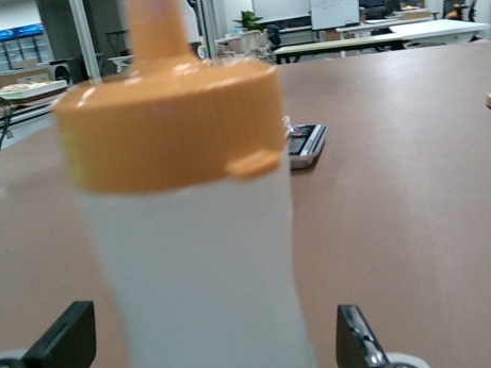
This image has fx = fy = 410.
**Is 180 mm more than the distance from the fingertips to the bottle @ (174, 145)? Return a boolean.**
True

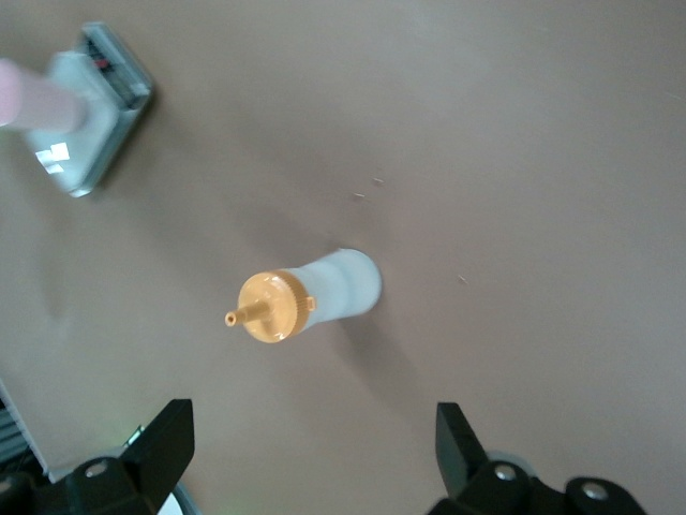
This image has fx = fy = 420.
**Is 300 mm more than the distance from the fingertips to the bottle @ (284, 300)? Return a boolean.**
True

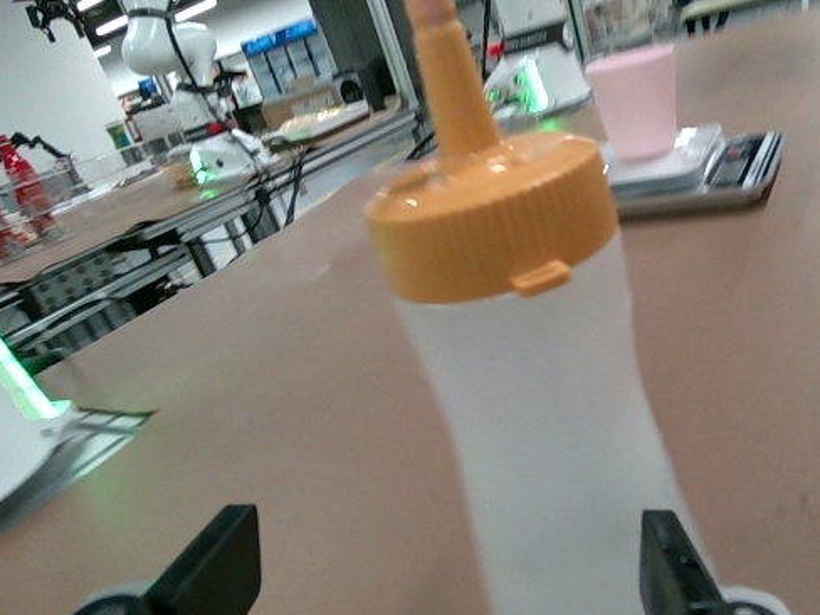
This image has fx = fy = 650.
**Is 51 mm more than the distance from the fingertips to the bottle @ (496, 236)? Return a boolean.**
False

